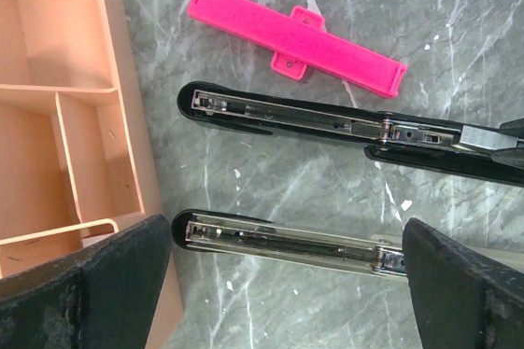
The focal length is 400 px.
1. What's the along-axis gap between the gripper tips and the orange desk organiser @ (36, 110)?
110 mm more.
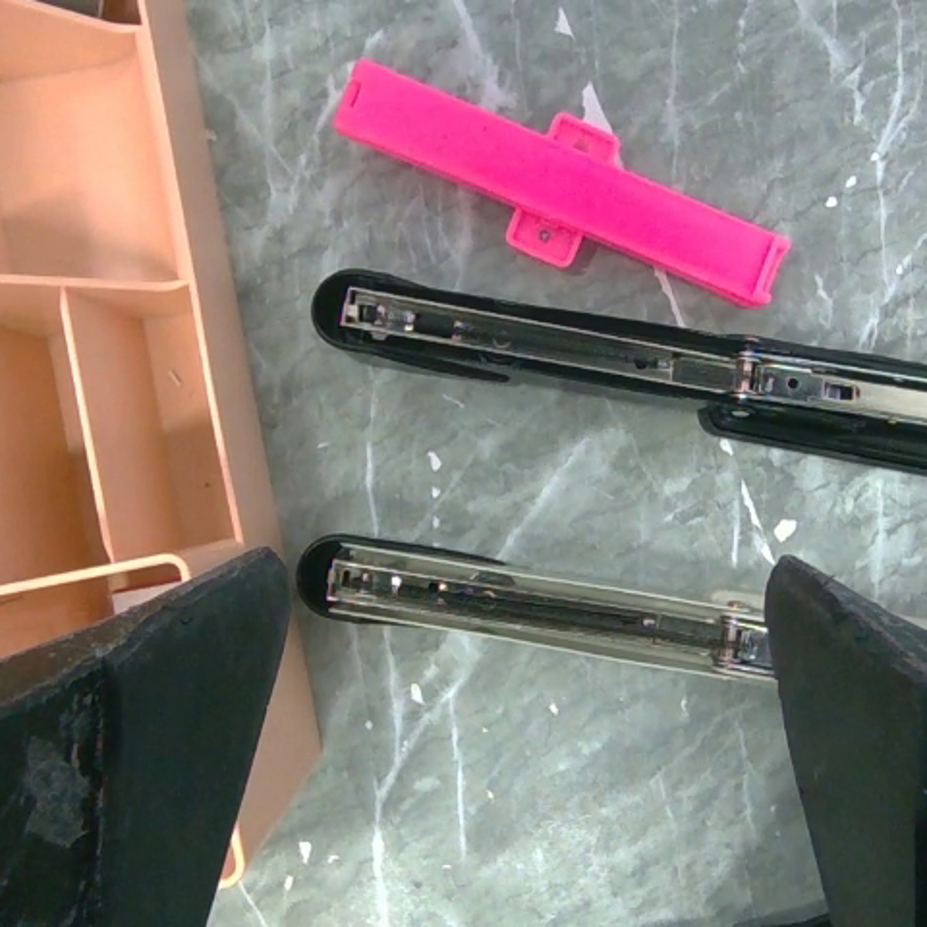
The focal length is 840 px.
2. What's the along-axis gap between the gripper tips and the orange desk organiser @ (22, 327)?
112 mm more.
